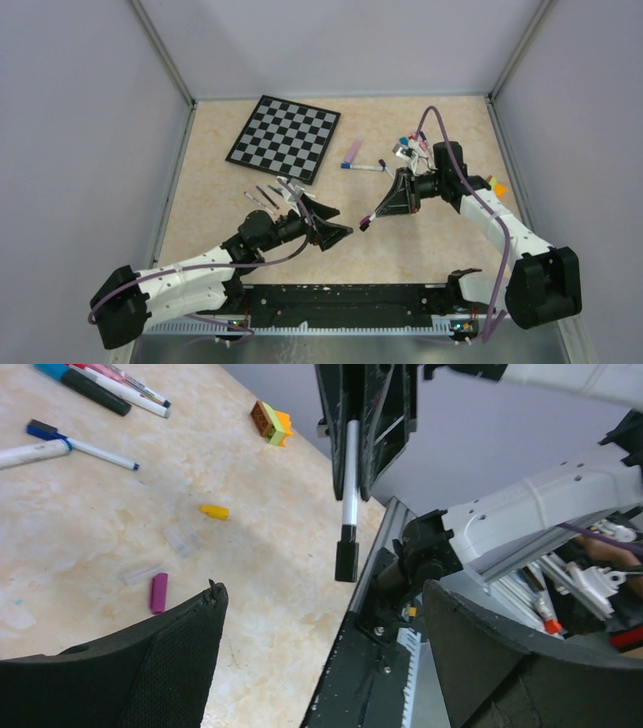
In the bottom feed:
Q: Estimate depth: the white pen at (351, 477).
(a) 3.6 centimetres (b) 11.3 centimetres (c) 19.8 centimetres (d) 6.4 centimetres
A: c
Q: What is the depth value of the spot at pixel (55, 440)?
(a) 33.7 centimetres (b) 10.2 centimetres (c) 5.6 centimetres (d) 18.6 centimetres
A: a
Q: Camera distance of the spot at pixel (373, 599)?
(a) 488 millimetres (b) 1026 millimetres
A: a
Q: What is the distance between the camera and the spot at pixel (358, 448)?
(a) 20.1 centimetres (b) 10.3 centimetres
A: a
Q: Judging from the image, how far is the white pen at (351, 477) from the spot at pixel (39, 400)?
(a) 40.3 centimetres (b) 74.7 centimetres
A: a
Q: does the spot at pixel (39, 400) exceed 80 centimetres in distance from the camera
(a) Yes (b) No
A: b
